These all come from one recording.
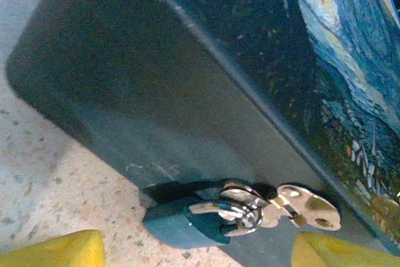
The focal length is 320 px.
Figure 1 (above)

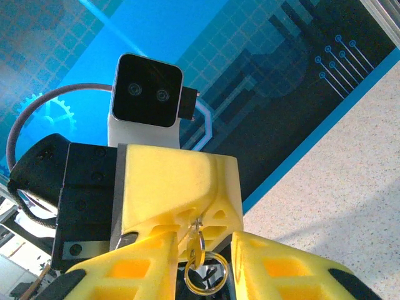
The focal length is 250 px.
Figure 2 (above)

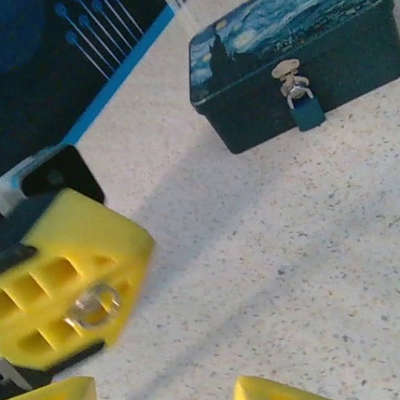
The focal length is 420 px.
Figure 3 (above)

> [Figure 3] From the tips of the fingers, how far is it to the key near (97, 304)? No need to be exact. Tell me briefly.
approx 57 millimetres
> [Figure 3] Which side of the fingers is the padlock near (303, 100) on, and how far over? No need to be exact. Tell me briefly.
Estimate: 125 millimetres to the right.
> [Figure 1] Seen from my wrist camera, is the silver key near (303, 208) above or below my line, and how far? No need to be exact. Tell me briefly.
16 millimetres up in the wrist view.
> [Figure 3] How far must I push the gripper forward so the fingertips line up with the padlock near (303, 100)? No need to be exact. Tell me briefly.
317 millimetres or so.
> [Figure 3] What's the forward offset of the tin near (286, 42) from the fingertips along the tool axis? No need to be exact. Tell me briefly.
Roughly 316 millimetres.
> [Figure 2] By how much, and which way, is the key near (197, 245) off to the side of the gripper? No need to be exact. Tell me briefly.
Maybe 3 millimetres to the left.
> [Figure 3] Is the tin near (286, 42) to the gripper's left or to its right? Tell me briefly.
Right!
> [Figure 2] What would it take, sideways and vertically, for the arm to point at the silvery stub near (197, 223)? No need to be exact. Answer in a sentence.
That's 3 millimetres to the left and 10 millimetres up.
